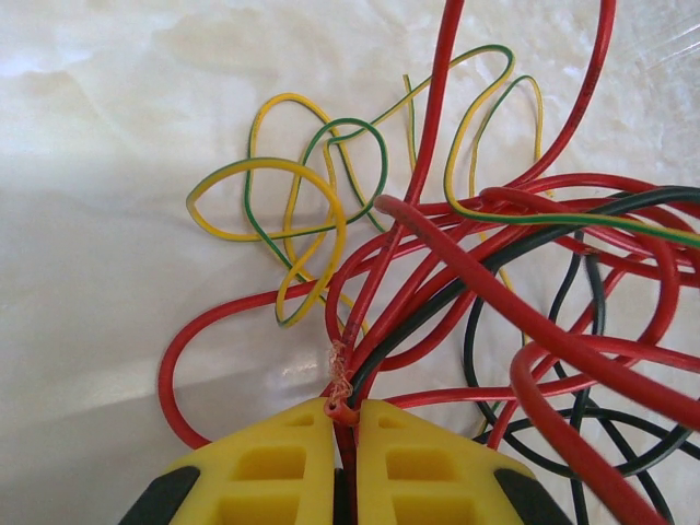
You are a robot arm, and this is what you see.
Point (644, 81) sits 29 cm from the camera.
The 3D distance between point (423, 60) and point (277, 346) comes to 13 cm.
The camera depth at point (42, 342) is 9 cm.
From the lens, point (264, 152) is about 13 cm away.
Of point (423, 60) and point (277, 346), the more distant from the viewpoint is point (423, 60).
